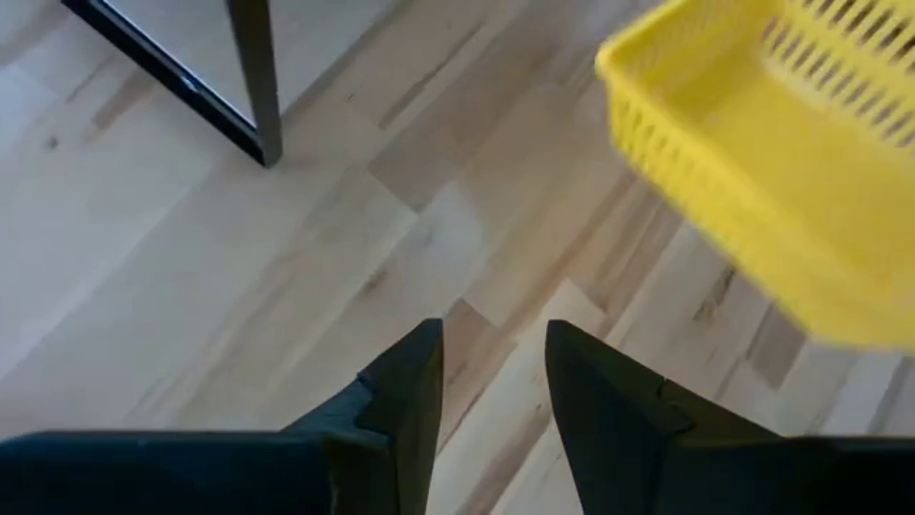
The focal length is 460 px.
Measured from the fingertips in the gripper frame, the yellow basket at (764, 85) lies 18 cm right, 6 cm up and 21 cm forward.
